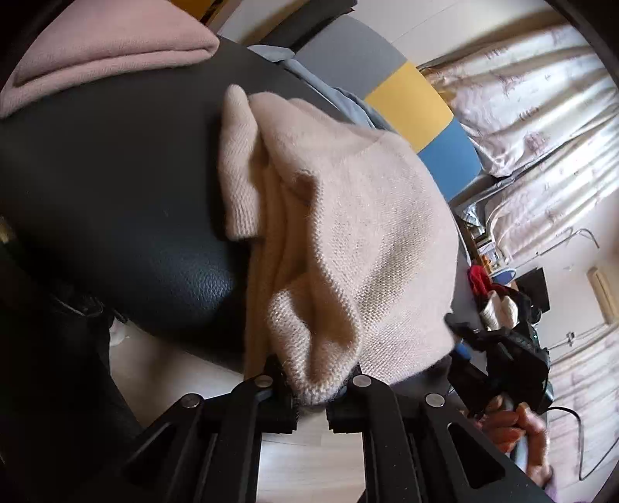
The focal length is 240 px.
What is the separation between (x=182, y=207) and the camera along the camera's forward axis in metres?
0.122

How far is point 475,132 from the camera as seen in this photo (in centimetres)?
92.6

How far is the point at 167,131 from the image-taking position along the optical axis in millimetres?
134

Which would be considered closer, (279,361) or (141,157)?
(279,361)

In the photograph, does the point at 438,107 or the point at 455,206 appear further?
the point at 455,206

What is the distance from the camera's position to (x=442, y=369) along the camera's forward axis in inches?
9.62

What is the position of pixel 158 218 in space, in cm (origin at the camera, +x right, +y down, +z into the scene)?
(-8.2, -2.8, 11.0)

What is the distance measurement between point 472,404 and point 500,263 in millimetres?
1655

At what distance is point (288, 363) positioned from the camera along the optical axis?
0.257 ft

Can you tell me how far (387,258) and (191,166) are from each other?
5.51 inches

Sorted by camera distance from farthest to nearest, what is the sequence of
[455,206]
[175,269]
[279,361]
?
[455,206] → [175,269] → [279,361]

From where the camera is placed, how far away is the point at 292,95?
32.8 cm

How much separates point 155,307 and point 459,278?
24.66 inches

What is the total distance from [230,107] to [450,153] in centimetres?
121.9

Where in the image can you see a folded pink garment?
(104, 58)

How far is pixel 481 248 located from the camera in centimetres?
126.5

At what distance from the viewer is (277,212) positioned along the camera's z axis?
118mm

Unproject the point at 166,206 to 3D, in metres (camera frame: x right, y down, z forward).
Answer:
(-0.081, -0.036, 0.115)
